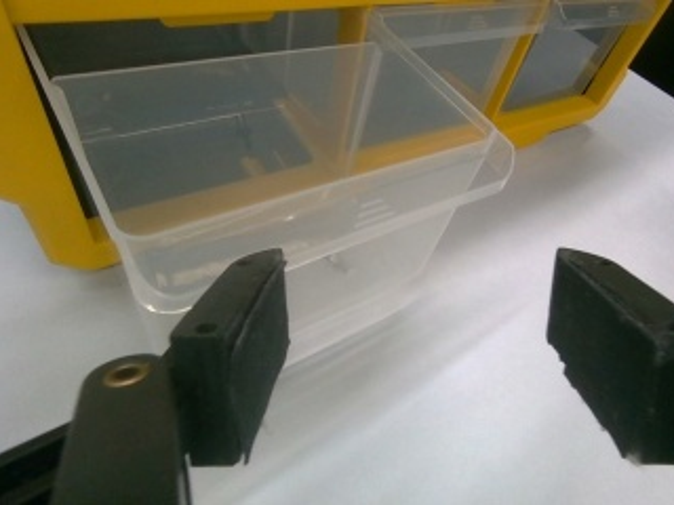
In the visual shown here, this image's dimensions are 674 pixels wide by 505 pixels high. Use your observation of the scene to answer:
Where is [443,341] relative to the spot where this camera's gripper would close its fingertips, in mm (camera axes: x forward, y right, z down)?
(100, 31, 35)

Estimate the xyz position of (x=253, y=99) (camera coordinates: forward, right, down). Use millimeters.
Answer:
(178, -31, -58)

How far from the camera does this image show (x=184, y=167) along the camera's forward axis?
19.4cm

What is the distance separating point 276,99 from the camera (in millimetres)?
182

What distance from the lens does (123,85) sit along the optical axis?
0.14 meters

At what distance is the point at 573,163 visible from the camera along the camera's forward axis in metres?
0.33

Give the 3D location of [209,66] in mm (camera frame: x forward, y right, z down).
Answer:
(154, -42, -61)

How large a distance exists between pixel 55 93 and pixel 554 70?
29.1 centimetres

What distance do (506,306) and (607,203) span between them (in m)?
0.14

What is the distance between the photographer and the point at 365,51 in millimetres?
179

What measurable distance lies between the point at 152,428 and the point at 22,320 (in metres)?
0.17

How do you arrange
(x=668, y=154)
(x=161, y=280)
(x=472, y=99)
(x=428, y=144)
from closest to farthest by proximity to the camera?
(x=161, y=280), (x=428, y=144), (x=472, y=99), (x=668, y=154)

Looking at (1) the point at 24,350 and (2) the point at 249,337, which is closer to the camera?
(2) the point at 249,337

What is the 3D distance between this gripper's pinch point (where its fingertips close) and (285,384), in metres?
0.10

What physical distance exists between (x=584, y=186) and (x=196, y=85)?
0.884 feet

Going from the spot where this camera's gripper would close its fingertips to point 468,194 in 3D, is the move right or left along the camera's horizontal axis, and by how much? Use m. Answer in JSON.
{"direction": "right", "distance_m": 0.023}

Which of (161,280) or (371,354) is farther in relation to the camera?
(371,354)

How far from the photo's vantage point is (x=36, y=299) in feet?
0.64

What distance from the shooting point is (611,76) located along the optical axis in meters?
0.33

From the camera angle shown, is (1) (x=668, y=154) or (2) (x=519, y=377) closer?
(2) (x=519, y=377)

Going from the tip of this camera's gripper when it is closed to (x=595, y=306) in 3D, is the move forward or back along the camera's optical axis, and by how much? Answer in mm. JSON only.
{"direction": "back", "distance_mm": 32}

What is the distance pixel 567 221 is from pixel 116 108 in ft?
0.84

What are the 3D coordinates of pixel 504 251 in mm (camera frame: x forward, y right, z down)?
(256, 97, -1)

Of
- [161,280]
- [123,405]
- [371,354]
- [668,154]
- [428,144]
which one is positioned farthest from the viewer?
[668,154]

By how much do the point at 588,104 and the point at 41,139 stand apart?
35.3cm

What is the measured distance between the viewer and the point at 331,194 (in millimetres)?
113

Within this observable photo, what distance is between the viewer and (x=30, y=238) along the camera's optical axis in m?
0.21
